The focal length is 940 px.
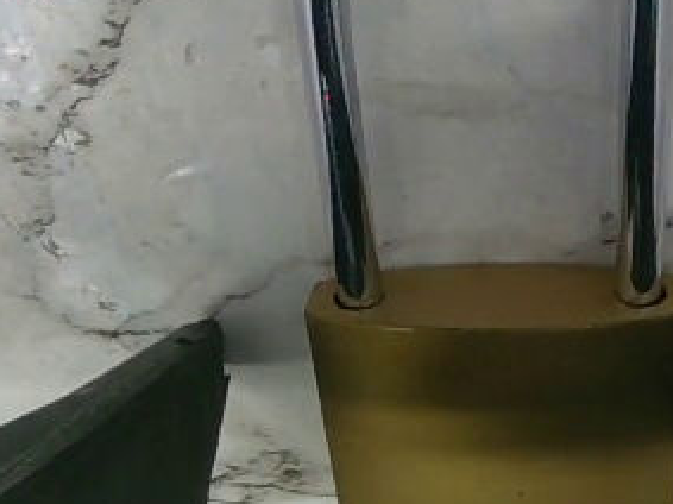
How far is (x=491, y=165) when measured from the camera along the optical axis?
13.2 centimetres

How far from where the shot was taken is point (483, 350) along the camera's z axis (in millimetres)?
134

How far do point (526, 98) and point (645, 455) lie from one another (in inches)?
2.38

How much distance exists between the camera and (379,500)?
6.11 inches

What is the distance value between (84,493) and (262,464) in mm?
71

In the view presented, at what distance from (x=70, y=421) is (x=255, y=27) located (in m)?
0.055

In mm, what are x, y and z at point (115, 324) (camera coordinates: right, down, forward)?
(-35, 12, 159)

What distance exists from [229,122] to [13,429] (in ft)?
0.164

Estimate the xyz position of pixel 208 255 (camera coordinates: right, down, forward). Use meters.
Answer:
(-0.019, 0.000, 0.149)

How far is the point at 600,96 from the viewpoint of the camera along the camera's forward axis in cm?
12.4

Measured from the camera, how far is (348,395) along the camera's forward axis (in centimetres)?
14.7

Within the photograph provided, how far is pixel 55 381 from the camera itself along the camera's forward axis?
0.553 feet

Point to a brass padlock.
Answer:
(505, 398)

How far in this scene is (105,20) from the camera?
0.425ft

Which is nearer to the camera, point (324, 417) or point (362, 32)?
point (362, 32)

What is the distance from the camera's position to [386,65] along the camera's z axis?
4.98 inches

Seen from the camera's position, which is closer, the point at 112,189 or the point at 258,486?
the point at 112,189

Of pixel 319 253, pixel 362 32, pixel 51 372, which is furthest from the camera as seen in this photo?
pixel 51 372
